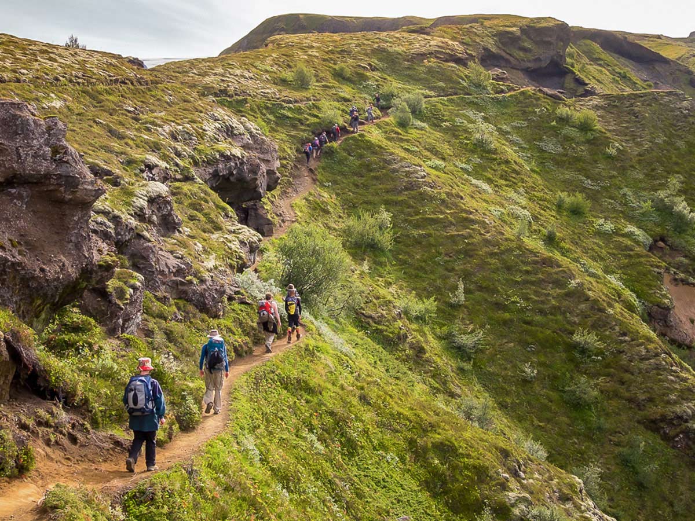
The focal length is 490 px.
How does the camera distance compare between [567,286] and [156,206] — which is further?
[567,286]

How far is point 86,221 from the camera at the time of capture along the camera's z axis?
38.4 feet

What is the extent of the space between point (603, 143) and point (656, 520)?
48.3 m

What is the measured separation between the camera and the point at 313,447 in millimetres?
13852

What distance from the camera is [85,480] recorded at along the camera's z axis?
309 inches

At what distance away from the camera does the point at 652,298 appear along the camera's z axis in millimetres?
40812

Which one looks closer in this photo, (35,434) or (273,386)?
(35,434)

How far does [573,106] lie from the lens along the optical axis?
227 ft

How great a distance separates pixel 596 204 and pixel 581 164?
25.9ft

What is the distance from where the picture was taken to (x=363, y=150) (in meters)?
48.7

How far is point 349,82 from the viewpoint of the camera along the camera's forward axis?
6756cm

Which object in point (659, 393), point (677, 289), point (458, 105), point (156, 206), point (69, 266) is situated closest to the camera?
point (69, 266)

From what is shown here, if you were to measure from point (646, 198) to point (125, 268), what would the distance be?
56059 mm

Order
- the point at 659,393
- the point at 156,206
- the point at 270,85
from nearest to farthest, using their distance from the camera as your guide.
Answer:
the point at 156,206
the point at 659,393
the point at 270,85

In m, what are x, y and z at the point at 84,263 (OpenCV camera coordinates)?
(-6.11, 0.07, 11.41)

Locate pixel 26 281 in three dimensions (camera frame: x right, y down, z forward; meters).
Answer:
(-6.58, 0.42, 10.06)

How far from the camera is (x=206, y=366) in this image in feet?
40.9

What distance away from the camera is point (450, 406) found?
2520cm

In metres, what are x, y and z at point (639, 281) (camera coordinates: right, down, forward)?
(25.35, 1.78, 42.50)

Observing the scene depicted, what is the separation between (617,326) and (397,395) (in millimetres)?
20558

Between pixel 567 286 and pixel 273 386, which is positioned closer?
pixel 273 386

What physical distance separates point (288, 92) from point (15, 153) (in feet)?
156

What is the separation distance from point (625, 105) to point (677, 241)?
2968 centimetres
